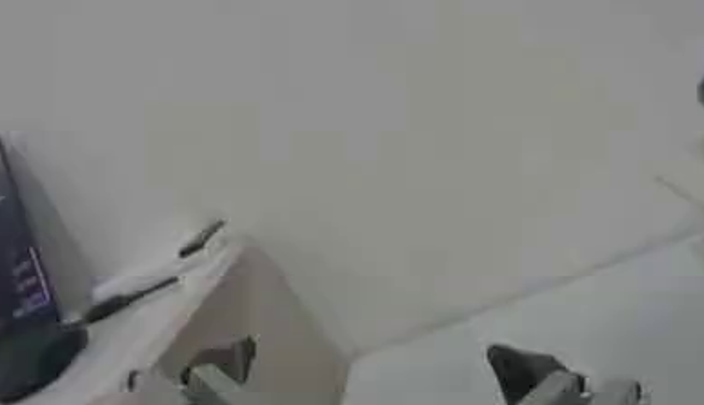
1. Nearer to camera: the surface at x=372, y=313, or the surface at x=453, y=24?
The surface at x=453, y=24.
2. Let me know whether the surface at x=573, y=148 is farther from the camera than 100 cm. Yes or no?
No.
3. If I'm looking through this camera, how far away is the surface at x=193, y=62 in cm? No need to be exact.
70 cm.
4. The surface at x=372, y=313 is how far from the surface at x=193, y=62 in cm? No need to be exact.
37 cm.
